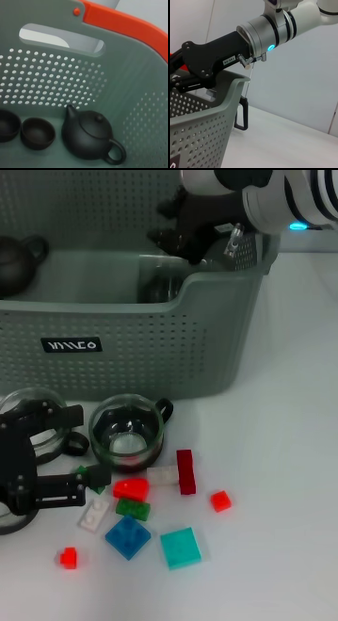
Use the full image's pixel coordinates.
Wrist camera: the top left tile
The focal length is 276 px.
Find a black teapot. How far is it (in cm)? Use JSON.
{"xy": [88, 135], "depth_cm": 38.6}
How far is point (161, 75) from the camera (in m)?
0.37
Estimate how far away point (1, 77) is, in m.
0.34
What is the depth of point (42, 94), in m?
0.39
